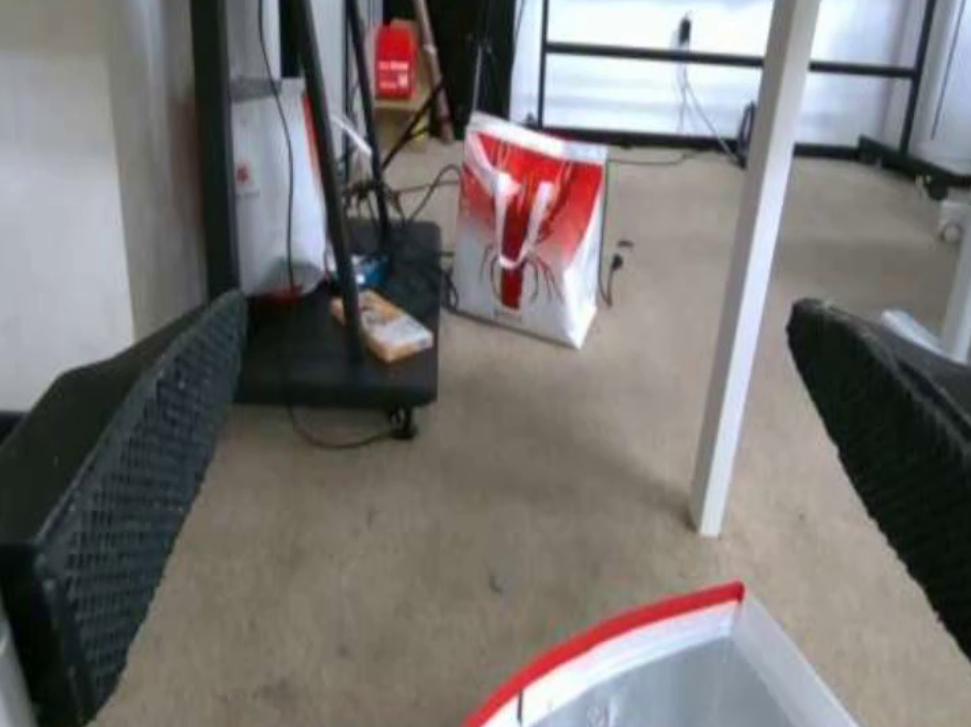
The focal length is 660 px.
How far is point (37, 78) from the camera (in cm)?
80.1
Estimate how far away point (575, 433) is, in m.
1.066
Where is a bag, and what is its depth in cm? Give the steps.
Position in the image: (526, 272)
Edge pixels: (458, 225), (601, 238)
Size in the image = sqrt((601 - 458)**2 + (238 - 225)**2) = 144 px
True size ~ 28.1 cm
Depth = focal length * true size / size in the image = 660 * 28.1 / 144 = 128.8 cm
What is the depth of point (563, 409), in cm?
112.5
